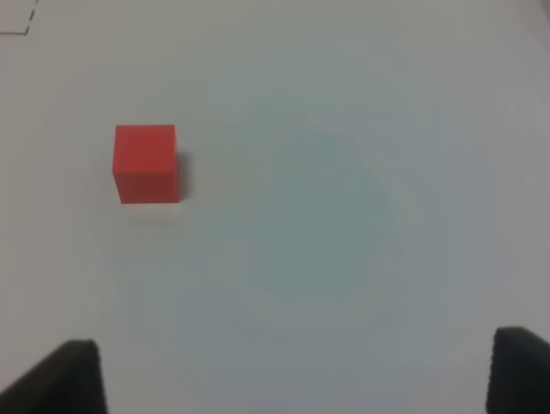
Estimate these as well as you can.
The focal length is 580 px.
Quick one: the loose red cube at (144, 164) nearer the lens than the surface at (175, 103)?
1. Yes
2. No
1.
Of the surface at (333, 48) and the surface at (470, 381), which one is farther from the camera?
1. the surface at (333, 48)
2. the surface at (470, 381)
1.
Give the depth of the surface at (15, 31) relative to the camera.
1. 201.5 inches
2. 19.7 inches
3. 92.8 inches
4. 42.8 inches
2.
